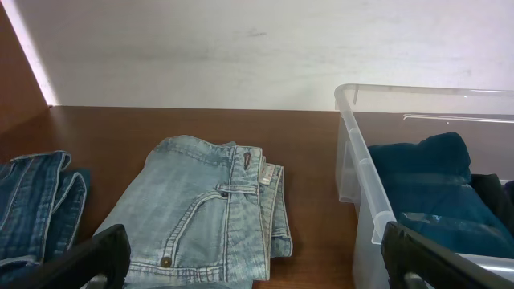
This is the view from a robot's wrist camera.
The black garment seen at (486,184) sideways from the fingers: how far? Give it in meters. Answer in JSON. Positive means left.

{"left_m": -0.230}

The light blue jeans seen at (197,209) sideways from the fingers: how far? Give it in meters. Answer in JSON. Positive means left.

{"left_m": 0.069}

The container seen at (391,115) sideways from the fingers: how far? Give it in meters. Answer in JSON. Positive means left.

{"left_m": -0.186}

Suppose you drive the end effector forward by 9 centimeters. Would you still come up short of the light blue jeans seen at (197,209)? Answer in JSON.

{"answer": true}

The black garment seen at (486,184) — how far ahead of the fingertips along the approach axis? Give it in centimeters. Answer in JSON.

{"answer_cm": 14.5}

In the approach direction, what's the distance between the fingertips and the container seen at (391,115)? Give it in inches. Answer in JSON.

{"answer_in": 10.8}

